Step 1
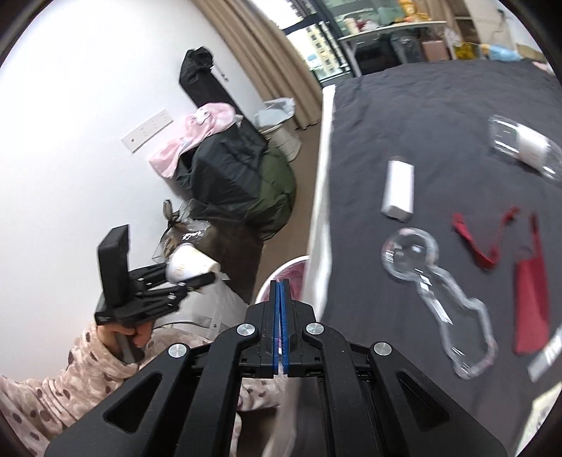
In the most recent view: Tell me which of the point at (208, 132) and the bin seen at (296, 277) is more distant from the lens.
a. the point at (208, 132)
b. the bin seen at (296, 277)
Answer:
a
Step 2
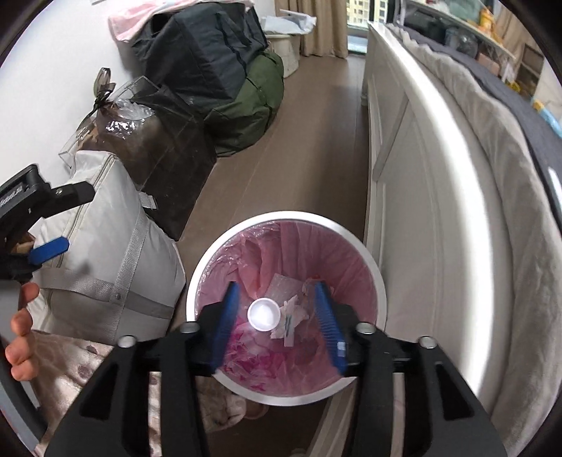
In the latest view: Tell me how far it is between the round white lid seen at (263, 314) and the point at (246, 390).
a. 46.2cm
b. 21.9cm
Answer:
b
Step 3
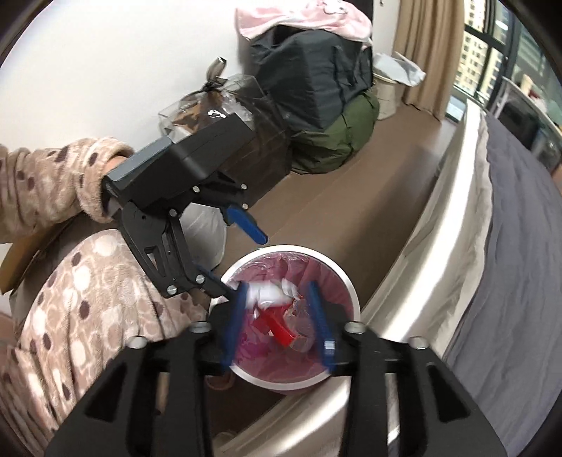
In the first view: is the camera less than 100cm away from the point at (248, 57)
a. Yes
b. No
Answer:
b
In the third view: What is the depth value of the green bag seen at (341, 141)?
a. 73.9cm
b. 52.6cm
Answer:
a
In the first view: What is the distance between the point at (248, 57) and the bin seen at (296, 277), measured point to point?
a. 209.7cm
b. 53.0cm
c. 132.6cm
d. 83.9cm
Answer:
a
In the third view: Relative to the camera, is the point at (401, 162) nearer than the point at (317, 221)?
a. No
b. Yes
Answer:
a
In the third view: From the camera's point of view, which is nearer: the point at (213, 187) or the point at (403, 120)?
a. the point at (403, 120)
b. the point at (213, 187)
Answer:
b
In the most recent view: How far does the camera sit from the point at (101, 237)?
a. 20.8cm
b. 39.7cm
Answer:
a
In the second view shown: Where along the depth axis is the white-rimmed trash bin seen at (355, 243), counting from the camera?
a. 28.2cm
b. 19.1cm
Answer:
a
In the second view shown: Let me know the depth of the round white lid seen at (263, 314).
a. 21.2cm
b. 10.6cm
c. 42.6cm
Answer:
c
